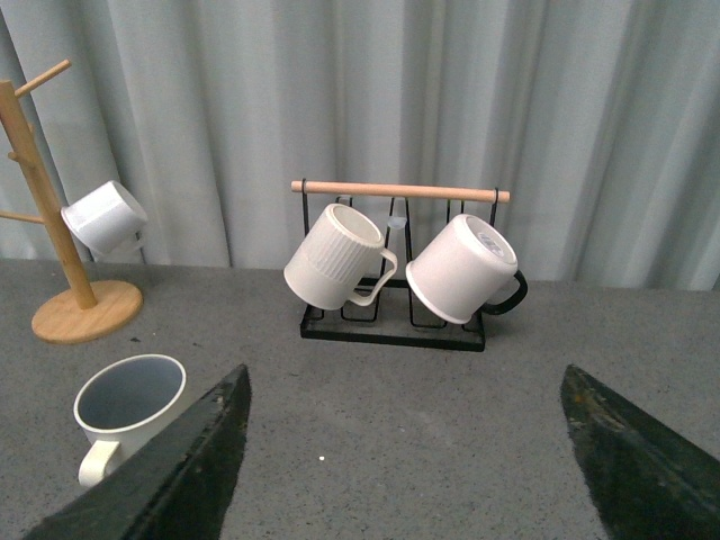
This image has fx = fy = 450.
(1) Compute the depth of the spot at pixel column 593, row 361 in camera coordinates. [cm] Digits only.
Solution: 52.0
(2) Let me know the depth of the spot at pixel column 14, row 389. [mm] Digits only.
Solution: 482
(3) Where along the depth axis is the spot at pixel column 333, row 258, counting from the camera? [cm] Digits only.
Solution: 47.5
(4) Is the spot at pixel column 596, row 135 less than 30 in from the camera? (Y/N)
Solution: Y
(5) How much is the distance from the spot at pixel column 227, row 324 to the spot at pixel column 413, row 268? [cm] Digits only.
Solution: 25.6
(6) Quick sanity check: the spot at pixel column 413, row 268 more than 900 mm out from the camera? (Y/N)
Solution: N
